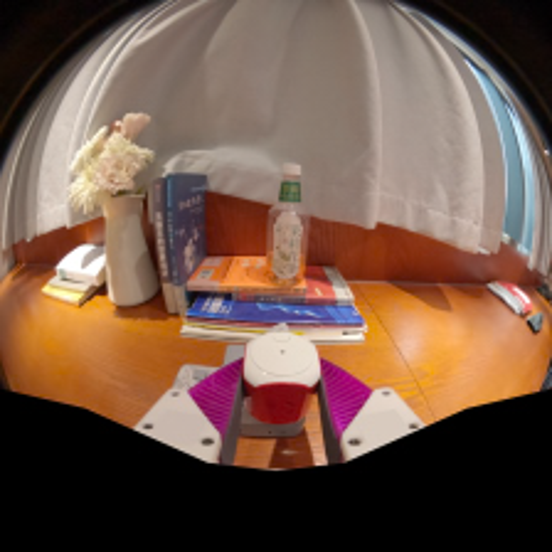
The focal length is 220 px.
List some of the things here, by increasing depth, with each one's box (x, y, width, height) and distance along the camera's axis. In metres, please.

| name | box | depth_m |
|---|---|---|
| blue book | [150, 177, 27, 136] | 0.269 |
| blue book | [165, 172, 42, 143] | 0.319 |
| clear glass bottle | [266, 163, 44, 123] | 0.324 |
| blue book | [187, 293, 178, 35] | 0.345 |
| white flower vase | [104, 195, 56, 111] | 0.351 |
| orange book | [187, 256, 119, 40] | 0.395 |

